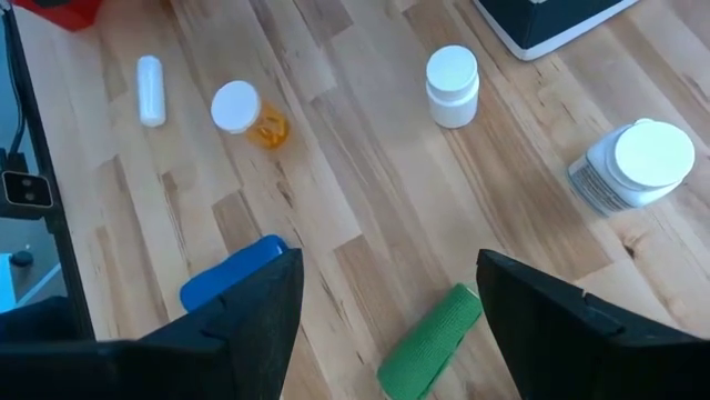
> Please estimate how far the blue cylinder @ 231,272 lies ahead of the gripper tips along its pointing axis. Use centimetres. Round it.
19 cm
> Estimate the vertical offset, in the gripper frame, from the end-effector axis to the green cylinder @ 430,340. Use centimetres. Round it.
down 14 cm
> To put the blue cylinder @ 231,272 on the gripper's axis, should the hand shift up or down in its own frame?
down
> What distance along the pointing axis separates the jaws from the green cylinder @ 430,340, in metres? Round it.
0.13 m
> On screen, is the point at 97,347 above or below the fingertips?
below
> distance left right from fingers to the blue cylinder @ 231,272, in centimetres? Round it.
left 13 cm
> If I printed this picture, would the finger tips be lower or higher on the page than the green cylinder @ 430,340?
higher
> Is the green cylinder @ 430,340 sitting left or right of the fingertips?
right
